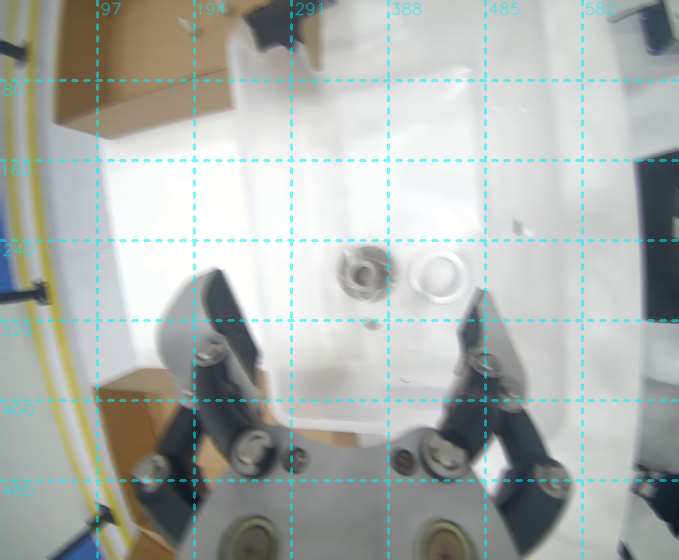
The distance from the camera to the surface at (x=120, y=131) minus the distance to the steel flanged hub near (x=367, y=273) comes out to 6 centimetres.
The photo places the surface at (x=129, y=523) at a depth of 147 centimetres.
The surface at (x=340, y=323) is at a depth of 28 centimetres.
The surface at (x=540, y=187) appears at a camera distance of 22 centimetres.
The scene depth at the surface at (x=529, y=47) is 20 centimetres.
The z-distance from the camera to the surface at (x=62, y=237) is 138 centimetres.
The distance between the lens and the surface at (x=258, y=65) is 20 centimetres.
